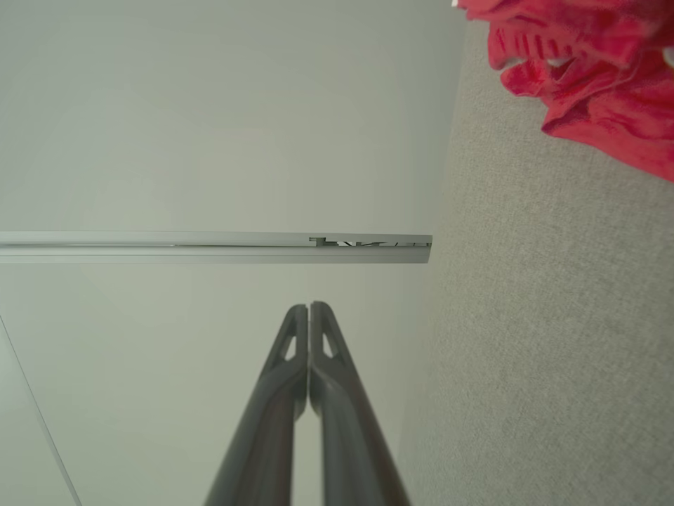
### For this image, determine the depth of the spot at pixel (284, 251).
74.8 centimeters

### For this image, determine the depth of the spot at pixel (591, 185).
17.9 centimeters

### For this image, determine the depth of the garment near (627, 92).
14.7 centimeters

